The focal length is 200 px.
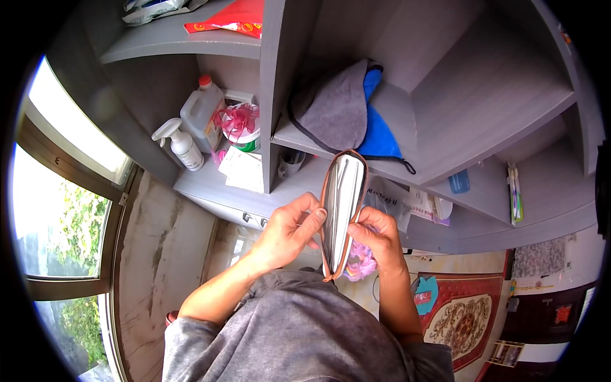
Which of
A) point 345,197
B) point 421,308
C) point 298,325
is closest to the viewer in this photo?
point 298,325

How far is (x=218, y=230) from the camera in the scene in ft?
3.860

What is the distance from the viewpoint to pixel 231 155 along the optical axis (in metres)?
0.566

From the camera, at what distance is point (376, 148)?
0.310m

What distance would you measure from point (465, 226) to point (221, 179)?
1039 mm

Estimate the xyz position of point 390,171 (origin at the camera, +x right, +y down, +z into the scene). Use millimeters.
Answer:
(133, -31, 317)

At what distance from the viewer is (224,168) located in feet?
1.820

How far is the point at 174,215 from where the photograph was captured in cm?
61.8

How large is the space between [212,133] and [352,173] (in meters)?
0.438

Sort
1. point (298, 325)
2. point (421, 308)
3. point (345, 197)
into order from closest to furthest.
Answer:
point (298, 325) < point (345, 197) < point (421, 308)

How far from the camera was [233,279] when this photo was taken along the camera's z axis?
235mm

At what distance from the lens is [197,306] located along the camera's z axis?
0.233 m

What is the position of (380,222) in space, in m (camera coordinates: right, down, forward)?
(0.104, 0.051, 0.284)

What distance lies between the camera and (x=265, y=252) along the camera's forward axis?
23.2 centimetres

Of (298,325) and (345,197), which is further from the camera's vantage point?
(345,197)

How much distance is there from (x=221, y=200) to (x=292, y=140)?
1.261ft

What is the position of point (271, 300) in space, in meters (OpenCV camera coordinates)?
(-0.063, 0.170, 0.260)

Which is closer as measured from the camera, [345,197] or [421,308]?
[345,197]

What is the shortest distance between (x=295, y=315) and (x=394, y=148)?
1.017 feet

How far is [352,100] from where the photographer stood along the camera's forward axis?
26.6cm

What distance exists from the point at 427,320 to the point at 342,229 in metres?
1.731

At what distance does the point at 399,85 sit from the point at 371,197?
0.355 metres
